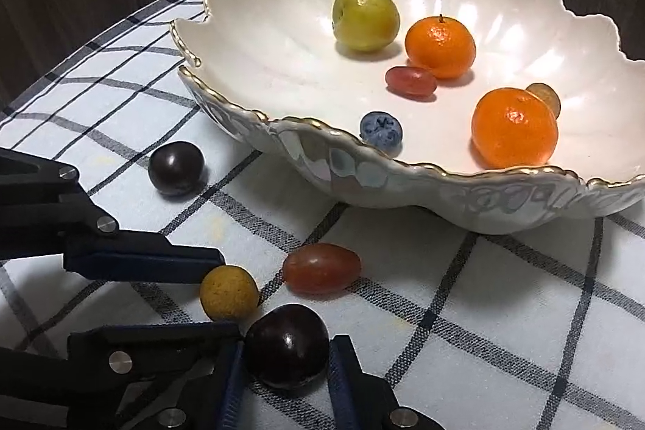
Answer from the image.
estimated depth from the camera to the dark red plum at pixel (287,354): 11 centimetres
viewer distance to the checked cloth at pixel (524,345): 12 centimetres
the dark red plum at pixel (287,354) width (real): 3 centimetres
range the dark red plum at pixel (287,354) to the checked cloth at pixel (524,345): 9 centimetres
